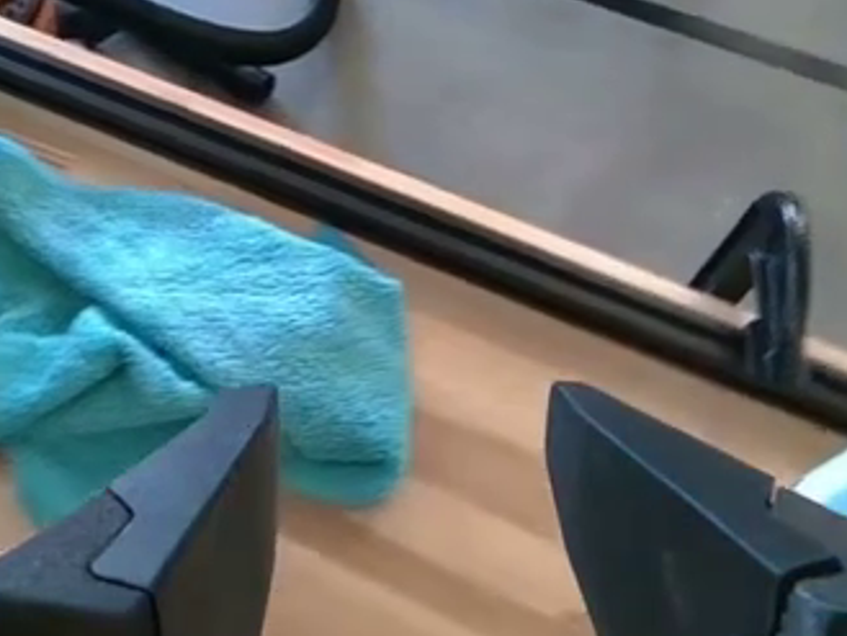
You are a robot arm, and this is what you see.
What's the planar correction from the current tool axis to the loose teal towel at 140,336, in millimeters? 95mm left, then 87mm down.
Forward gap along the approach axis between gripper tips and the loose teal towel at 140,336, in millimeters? Approx. 213mm.
